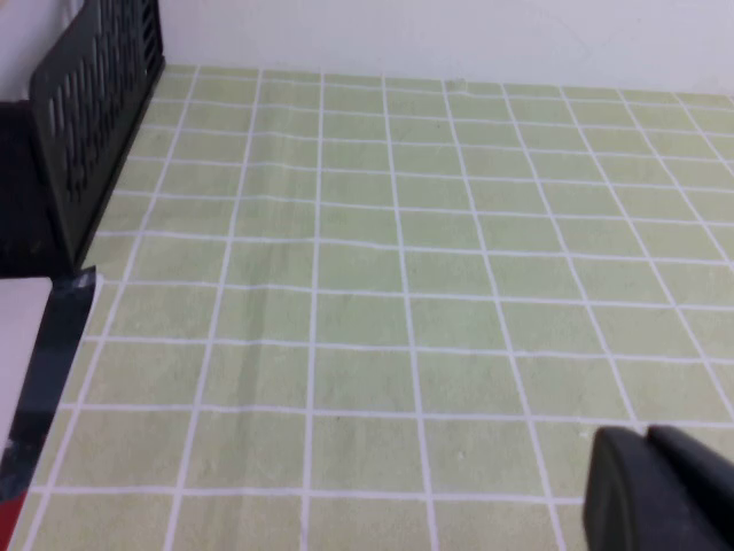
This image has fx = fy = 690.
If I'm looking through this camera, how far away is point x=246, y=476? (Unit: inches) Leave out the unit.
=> 11
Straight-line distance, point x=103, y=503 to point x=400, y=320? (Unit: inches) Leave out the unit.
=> 7
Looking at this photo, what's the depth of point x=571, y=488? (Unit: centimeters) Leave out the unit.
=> 29
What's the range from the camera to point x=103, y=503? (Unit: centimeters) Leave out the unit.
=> 26
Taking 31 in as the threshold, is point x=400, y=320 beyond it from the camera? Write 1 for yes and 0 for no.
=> 0
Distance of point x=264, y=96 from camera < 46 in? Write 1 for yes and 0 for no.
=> 1
